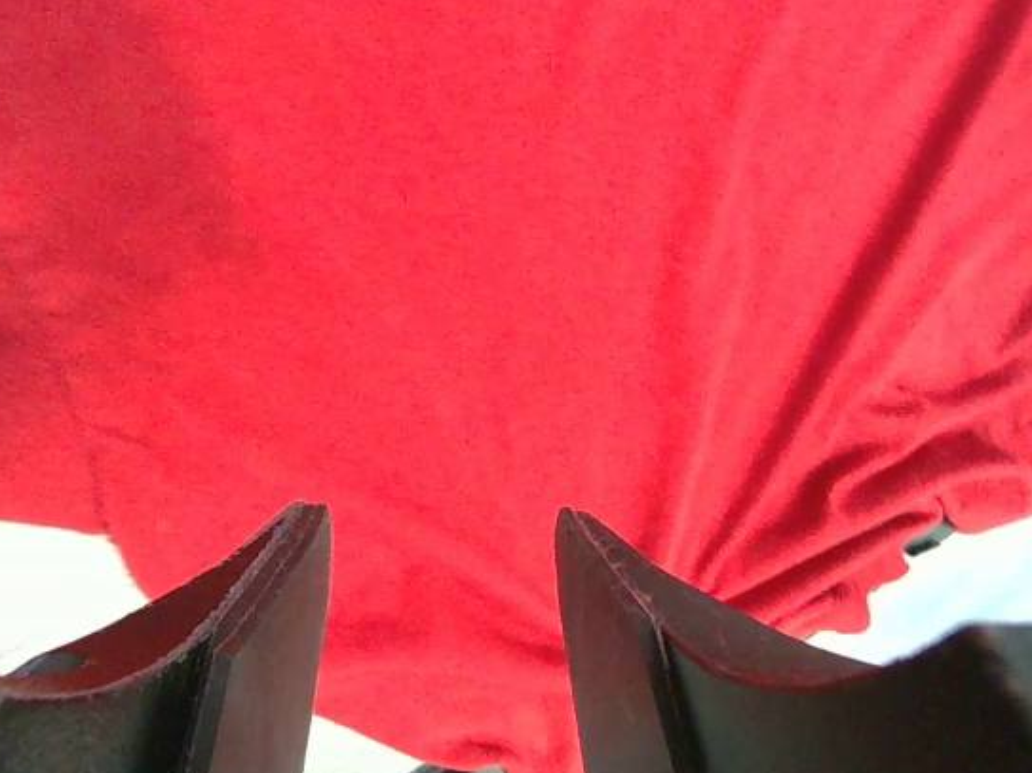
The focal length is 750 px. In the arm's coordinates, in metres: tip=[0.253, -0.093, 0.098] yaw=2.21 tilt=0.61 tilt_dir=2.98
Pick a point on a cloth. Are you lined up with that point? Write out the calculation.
Cloth: at (673, 251)
Spot straight below the gripper: (316, 376)
Error right in the picture ≈ 0.128 m
Error up in the picture ≈ 0.023 m
Picture right, in the arm's axes = (cos(yaw), sin(yaw)) = (cos(2.21), sin(2.21)) = (-0.597, 0.803)
Picture up, in the arm's axes = (-sin(yaw), cos(yaw)) = (-0.803, -0.597)
Move = error right × picture right + error up × picture up = 0.128 × (-0.597, 0.803) + 0.023 × (-0.803, -0.597) = (-0.095, 0.089) m
Goal = tip + move = (0.253, -0.093) + (-0.095, 0.089) = (0.158, -0.004) m
Length of the move = √((-0.095)² + 0.089²) = 0.130 m
Lined up (within 0.02 m)? 0.130 ≥ 0.02, so no
